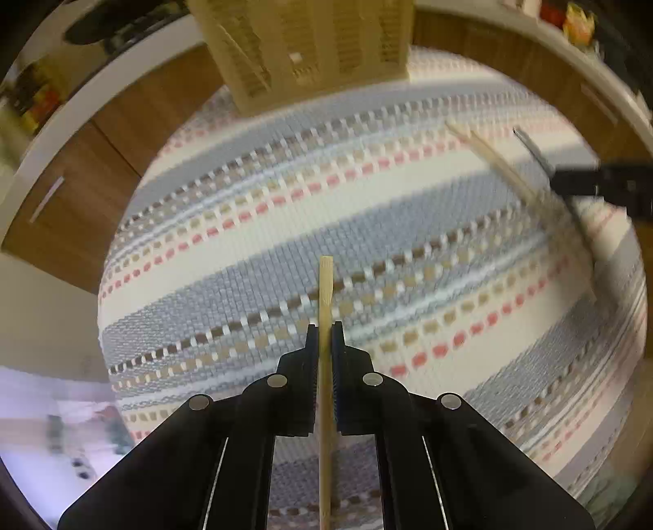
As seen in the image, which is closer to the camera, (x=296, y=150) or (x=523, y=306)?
(x=523, y=306)

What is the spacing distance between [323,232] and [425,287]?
0.07 metres

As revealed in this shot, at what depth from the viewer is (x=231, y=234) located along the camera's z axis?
0.520 ft

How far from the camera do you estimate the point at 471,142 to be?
0.17m

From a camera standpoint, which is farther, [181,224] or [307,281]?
[181,224]

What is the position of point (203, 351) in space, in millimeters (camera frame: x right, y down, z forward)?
(-75, 50, 136)

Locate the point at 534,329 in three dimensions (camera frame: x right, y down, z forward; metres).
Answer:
(0.133, 0.038, 0.116)

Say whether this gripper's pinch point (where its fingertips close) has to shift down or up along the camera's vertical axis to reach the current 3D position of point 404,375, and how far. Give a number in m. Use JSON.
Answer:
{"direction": "down", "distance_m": 0.021}

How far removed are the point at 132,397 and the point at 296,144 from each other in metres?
0.23

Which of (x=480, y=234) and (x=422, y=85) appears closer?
(x=480, y=234)

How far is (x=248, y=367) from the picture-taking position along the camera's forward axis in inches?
5.14

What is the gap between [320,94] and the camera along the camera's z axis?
193 mm

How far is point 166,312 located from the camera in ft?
0.48

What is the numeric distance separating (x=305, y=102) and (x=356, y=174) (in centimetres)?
10.4

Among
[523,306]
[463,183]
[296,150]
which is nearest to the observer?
[523,306]

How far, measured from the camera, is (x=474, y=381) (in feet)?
0.37

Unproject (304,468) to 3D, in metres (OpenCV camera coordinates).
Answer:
(-0.012, 0.112, 0.108)

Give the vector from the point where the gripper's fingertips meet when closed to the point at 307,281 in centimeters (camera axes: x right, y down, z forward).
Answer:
(-1.0, -2.9, 1.2)

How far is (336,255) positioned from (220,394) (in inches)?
4.28

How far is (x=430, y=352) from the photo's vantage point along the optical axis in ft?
0.40

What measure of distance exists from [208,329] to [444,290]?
14.2 centimetres

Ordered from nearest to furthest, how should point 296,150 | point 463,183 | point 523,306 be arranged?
point 523,306 < point 463,183 < point 296,150

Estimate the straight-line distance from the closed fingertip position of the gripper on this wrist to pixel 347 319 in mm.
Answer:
15

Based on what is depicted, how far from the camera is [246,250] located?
0.503 ft

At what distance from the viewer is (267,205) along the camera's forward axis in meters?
0.16

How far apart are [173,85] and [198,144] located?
184mm

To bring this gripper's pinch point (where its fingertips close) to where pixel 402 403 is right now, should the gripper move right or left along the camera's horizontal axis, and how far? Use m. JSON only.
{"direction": "right", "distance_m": 0.023}
